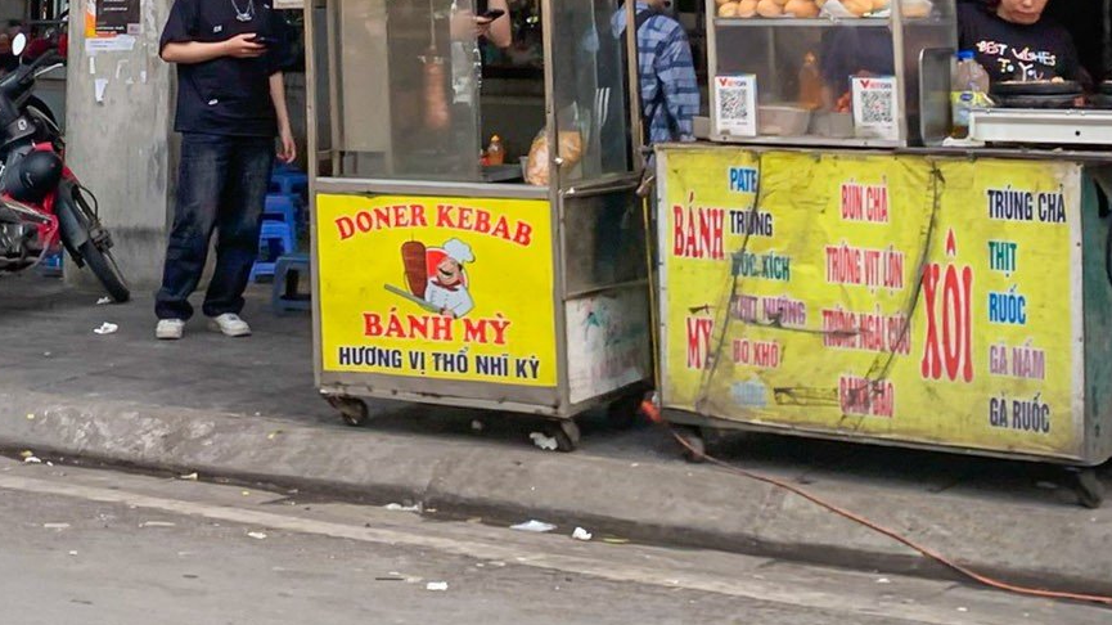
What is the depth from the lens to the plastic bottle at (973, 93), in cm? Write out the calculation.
Edges: (970, 49), (969, 138)
True size parallel to the image plane ≈ 30.0 cm
Apparent size = √((970 − 969)² + (138 − 49)²) = 89 px
Focal length ≈ 2160 px
Distance from the camera = focal length × true size / apparent size = 2160 × 30.0 / 89 = 728.1 cm
